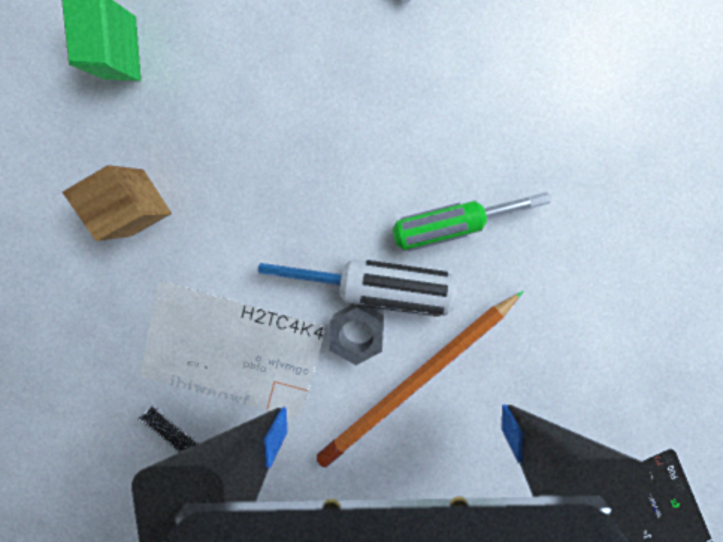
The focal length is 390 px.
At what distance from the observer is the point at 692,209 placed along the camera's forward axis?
17.8 cm

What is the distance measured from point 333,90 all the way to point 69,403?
8.38 inches

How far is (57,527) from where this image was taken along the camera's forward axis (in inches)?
9.47

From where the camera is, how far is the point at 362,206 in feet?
0.633

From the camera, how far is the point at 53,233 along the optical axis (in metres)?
0.209

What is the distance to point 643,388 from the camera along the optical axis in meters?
0.195

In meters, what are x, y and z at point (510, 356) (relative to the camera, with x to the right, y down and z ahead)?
(0.081, 0.046, 0.199)

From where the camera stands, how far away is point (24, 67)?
19.7cm

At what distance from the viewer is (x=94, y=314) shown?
0.215m

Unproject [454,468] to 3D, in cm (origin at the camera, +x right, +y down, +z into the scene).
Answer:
(5.4, 11.1, 21.3)

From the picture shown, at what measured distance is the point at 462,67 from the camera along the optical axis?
17.8 cm

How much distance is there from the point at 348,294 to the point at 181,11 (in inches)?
5.72

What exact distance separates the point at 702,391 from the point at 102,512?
1.120 feet

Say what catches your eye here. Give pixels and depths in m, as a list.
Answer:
- nut [350,347]: 0.198 m
- card [230,350]: 0.211 m
- bolt [166,429]: 0.209 m
- cube [117,202]: 0.179 m
- pencil [416,381]: 0.197 m
- screwdriver [383,285]: 0.176 m

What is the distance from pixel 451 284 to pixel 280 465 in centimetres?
14.1
